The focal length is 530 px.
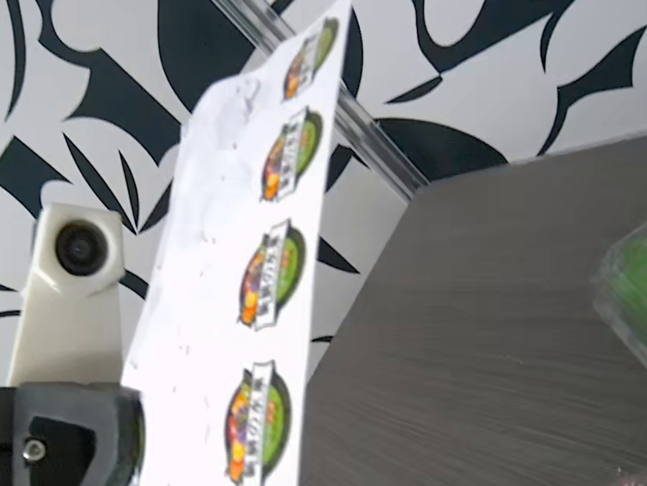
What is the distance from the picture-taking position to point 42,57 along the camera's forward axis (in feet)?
1.964

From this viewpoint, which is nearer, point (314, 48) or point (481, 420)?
point (314, 48)

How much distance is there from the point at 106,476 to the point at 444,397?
1.405ft

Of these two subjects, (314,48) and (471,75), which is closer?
(314,48)

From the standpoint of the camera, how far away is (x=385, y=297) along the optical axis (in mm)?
691

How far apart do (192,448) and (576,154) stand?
1.921 ft

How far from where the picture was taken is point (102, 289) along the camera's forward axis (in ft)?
0.656

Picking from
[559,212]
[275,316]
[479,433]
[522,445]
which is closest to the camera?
[275,316]

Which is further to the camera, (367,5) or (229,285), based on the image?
(367,5)

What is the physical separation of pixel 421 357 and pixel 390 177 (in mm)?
332

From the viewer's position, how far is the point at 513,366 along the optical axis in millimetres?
480

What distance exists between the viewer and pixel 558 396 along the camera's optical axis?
1.413 feet

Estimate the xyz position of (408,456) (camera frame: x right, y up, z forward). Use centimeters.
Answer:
(7.7, -18.7, 48.9)

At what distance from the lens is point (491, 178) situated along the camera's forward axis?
690 millimetres

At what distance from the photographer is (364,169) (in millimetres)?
821

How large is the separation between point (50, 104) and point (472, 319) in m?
0.523

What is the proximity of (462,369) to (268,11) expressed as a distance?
0.491 metres

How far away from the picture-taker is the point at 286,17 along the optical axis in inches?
28.67

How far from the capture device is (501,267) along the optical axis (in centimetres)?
57.6

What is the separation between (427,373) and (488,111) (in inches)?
11.92

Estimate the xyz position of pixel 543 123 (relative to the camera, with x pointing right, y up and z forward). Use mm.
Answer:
(230, 113, 649)

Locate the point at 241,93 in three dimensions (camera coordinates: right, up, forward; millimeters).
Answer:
(-23, 37, 146)

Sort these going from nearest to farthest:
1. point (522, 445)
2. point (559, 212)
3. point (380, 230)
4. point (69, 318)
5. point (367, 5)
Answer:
point (69, 318)
point (522, 445)
point (559, 212)
point (367, 5)
point (380, 230)
